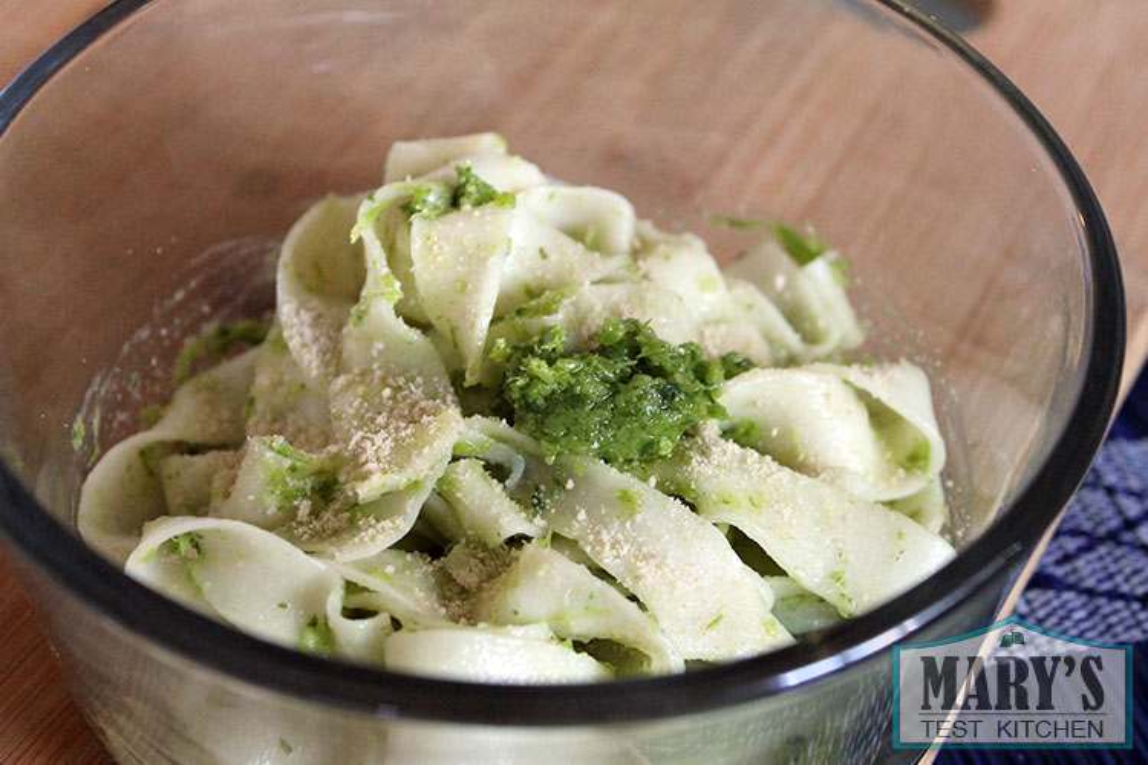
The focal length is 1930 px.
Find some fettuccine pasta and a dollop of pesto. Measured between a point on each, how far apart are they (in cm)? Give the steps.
Fettuccine pasta: at (531, 439), depth ≈ 30.7 cm
Dollop of pesto: at (611, 392), depth ≈ 30.1 cm
Offset in the image plane ≈ 1.5 cm
Depth offset = 30.7 - 30.1 = 0.6 cm
Total distance = sqrt(offset in the image plane^2 + depth offset^2) = sqrt(1.5^2 + 0.6^2) = 1.6 cm
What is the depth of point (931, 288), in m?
0.380
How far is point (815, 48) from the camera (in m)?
0.400
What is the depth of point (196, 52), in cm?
36.2
